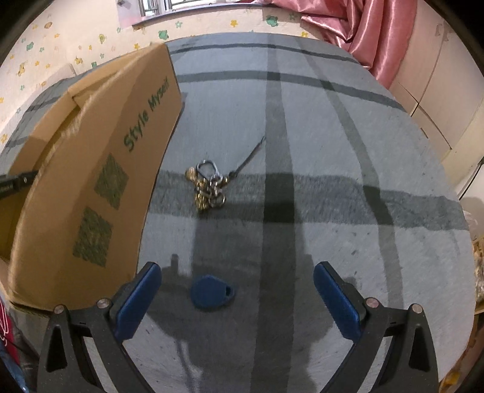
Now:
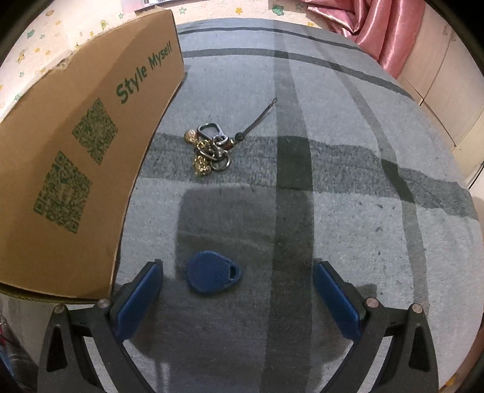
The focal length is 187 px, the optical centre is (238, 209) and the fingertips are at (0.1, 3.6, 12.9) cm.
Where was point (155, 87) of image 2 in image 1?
[156, 127]
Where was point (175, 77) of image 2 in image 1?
[174, 111]
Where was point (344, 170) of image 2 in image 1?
[324, 202]
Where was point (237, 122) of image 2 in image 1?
[230, 158]
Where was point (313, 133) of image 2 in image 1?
[298, 166]
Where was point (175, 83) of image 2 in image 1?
[174, 117]
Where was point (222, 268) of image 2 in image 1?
[219, 289]
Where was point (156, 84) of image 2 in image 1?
[157, 124]
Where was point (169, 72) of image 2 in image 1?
[168, 108]
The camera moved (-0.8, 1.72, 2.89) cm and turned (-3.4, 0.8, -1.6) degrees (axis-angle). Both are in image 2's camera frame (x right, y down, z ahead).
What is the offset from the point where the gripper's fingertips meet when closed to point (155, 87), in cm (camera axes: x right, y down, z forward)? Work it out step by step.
In image 1: (156, 127)
Lens distortion: too large to triangulate
Estimated depth: about 14.0 cm
Right of the camera: about -8.1 cm
Down from the camera: about -12.0 cm
From the fingertips = (right, down, depth) - fingertips = (-8.1, -12.0, 14.0) - (0.1, 3.6, 12.9) = (-8.2, -15.6, 1.1) cm
Between the fingers? no
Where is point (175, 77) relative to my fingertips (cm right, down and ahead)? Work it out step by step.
In image 1: (174, 111)
Lens distortion: too large to triangulate
Estimated depth: about 17.9 cm
Right of the camera: about -7.9 cm
Down from the camera: about -16.5 cm
From the fingertips = (right, down, depth) - fingertips = (-7.9, -16.5, 17.9) - (0.1, 3.6, 12.9) = (-8.0, -20.1, 5.0) cm
Between the fingers? no
